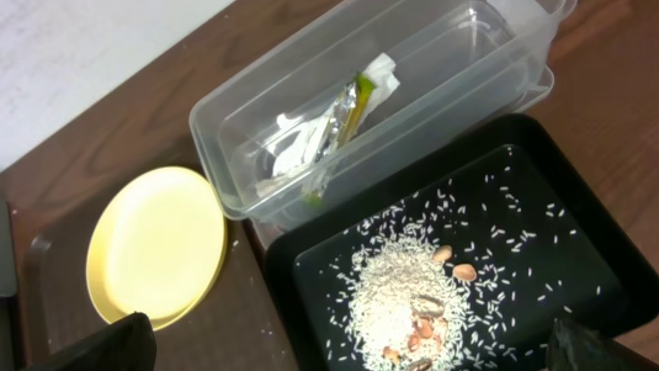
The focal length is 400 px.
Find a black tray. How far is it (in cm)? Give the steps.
Position in the image: (506, 155)
Edge pixels: (292, 345), (603, 207)
Size in the image = sqrt((603 - 292)^2 + (345 - 207)^2) = 340 px
Actual size: about 28.0 cm
Depth = focal length * actual size / size in the image = 400 * 28.0 / 340 = 32.9 cm
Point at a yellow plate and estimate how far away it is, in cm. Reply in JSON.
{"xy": [159, 236], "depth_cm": 45.8}
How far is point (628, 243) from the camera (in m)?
0.292
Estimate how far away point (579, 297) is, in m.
0.309
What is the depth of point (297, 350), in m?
0.353
